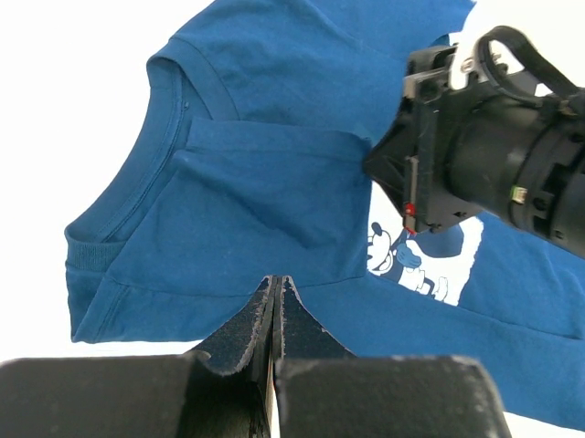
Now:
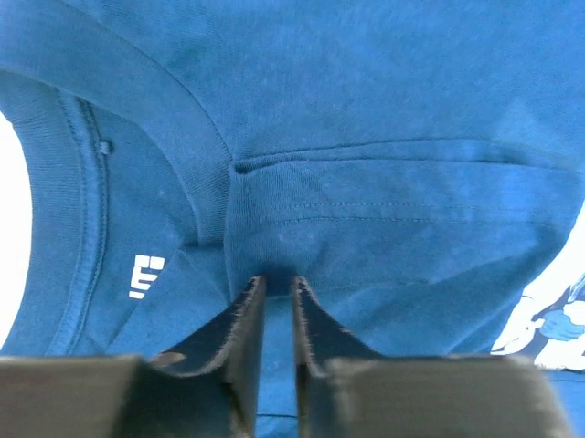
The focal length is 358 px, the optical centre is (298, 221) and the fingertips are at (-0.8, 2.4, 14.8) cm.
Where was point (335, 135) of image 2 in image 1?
[284, 120]
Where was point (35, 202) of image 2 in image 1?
[145, 124]
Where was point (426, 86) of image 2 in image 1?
[321, 109]
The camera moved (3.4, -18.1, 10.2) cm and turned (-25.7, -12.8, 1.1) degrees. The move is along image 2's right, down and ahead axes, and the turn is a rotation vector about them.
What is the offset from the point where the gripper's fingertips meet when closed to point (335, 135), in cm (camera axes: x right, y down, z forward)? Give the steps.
Same point in image 1: (284, 120)
Lens distortion: small
Corrected for the turn = (284, 120) rotated by (25.7, 12.8, -1.1) degrees = (369, -101)
Parallax in y = -101 - 135 = -236 px
Pixels from centre = -101 - 221 = -322 px
Depth = (focal length × move down - pixels from centre × move ahead) / parallax = (358 × (-18.1) - (-322) × 10.2) / (-236) = (-6479.8 - (-3284.4)) / (-236) = -3195.4 / (-236) = 13.5 cm
Right of the camera = (x - centre x) × depth / focal length = (335 - 298) × 13.5 / 358 = 1.4 cm
Down from the camera = (y - centre y) × depth / focal length = (135 - 221) × 13.5 / 358 = -3.2 cm
From the fingertips = (right, down, depth) - fingertips = (1.4, -3.2, 13.5) - (-0.8, 2.4, 14.8) = (2.2, -5.6, -1.3) cm
If I closed now, would that point be between the fingertips? no
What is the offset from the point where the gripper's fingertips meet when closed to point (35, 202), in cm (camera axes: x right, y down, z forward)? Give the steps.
Same point in image 1: (145, 124)
Lens distortion: small
Corrected for the turn = (145, 124) rotated by (25.7, 12.8, -1.1) degrees = (204, -68)
Parallax in y = -68 - 202 = -270 px
Pixels from centre = -68 - 221 = -289 px
Depth = (focal length × move down - pixels from centre × move ahead) / parallax = (358 × (-18.1) - (-289) × 10.2) / (-270) = (-6479.8 - (-2947.8)) / (-270) = -3532 / (-270) = 13.1 cm
Right of the camera ≈ -9.8 cm
Down from the camera ≈ -0.7 cm
From the fingertips = (right, down, depth) - fingertips = (-9.8, -0.7, 13.1) - (-0.8, 2.4, 14.8) = (-9.0, -3.1, -1.7) cm
If I closed now, would that point be between the fingertips? no
